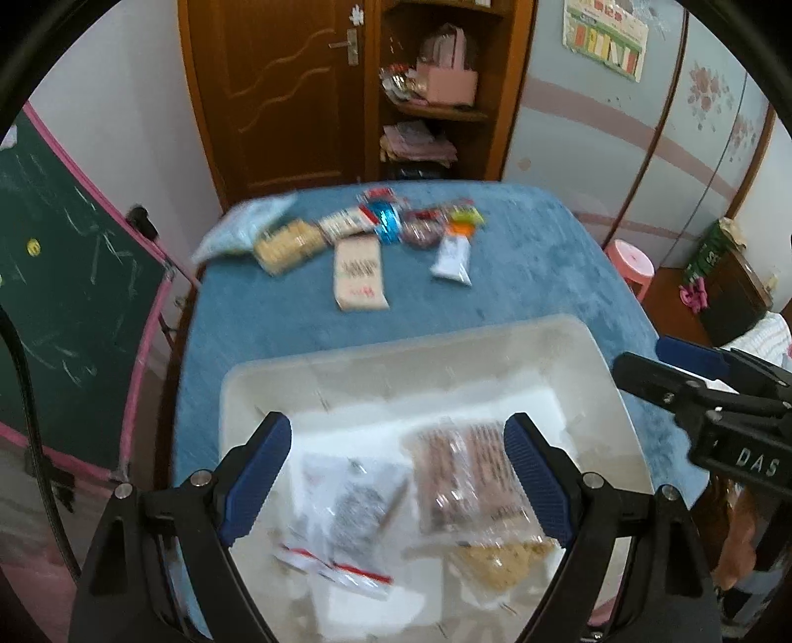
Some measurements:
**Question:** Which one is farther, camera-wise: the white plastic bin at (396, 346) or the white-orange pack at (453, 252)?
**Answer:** The white-orange pack, by depth.

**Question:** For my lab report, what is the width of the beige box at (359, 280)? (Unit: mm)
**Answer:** The beige box at (359, 280): about 61 mm.

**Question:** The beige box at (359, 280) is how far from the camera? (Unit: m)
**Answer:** 0.360 m, roughly.

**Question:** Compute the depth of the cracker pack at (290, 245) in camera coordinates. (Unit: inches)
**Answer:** Somewhere near 14.6 in.

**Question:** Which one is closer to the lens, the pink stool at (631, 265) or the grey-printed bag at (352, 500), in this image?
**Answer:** It looks like the grey-printed bag is nearer.

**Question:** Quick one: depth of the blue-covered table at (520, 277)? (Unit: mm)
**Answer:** I'd say 393 mm.

